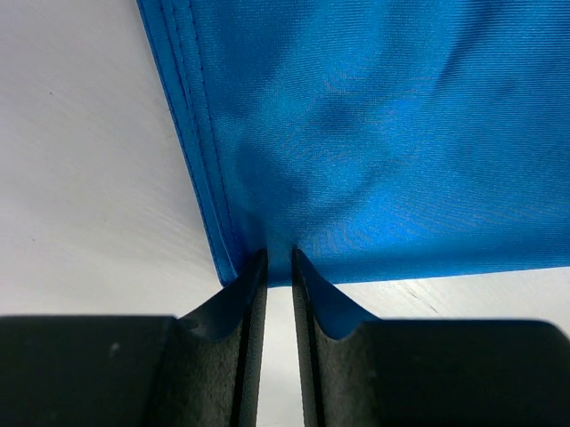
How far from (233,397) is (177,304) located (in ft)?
0.373

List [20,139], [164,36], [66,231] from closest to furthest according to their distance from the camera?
[164,36]
[20,139]
[66,231]

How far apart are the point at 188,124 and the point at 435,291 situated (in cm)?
14.3

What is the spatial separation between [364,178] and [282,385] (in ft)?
0.537

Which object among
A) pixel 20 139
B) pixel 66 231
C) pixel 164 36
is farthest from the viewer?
pixel 66 231

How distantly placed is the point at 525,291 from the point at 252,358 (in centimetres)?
16.7

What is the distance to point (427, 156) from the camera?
12.3cm

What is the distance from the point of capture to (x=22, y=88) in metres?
0.104

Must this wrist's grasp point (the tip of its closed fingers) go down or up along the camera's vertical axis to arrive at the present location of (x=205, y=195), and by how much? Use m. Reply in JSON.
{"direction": "up", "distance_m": 0.025}

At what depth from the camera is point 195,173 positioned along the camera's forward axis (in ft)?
0.393

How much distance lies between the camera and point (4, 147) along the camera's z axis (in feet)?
0.376

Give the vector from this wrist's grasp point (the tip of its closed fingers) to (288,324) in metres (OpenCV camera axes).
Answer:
(0.005, 0.039, 0.036)

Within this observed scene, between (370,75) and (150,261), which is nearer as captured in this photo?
(370,75)

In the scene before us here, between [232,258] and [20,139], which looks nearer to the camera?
[20,139]

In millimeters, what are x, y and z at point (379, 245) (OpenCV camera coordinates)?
(40, 13, 150)

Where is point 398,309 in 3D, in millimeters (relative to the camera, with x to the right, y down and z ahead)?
(60, 50, 184)

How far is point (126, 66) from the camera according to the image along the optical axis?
102 mm

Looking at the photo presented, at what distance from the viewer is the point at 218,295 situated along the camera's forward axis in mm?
97

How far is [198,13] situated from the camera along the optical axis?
0.091 m

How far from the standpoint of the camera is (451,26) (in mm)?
97

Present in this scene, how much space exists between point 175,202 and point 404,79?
90 mm

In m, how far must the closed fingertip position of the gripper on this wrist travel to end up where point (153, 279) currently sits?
0.058

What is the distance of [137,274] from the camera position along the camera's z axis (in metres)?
0.155

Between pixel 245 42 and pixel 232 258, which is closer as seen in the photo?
pixel 245 42

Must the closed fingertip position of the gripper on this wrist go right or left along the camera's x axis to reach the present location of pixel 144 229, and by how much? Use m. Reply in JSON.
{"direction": "left", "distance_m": 0.053}

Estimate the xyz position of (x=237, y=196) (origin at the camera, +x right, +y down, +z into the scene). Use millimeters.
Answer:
(-18, -7, 129)
